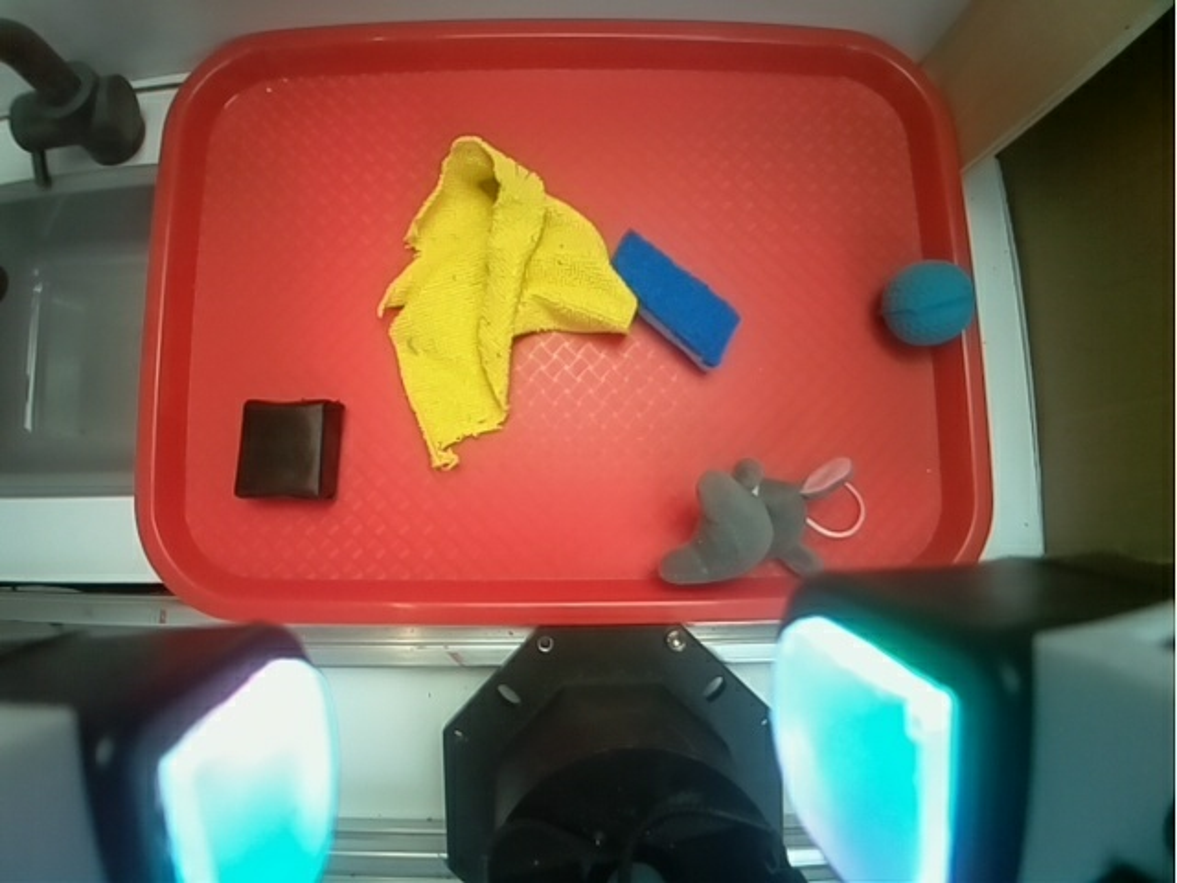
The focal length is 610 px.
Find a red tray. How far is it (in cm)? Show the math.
Position in the image: (550, 571)
Edges: (146, 323), (879, 323)
Size in the image = 879 - 146 = 733 px
Physical size ≈ 36.1 cm
Depth = focal length * physical size / size in the image = 610 * 36.1 / 733 = 30.0 cm
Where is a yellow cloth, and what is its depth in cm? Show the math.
Position in the image: (488, 293)
Edges: (396, 349), (576, 209)
Size in the image = sqrt((576 - 396)^2 + (349 - 209)^2) = 228 px
Physical size ≈ 10.6 cm
Depth = focal length * physical size / size in the image = 610 * 10.6 / 228 = 28.4 cm
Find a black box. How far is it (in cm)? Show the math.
Position in the image: (289, 451)
Edges: (239, 448), (340, 452)
Size in the image = sqrt((340 - 239)^2 + (452 - 448)^2) = 101 px
Physical size ≈ 4.4 cm
Depth = focal length * physical size / size in the image = 610 * 4.4 / 101 = 26.6 cm
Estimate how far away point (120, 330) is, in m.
0.297
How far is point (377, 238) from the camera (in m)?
0.298
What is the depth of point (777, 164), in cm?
30.4
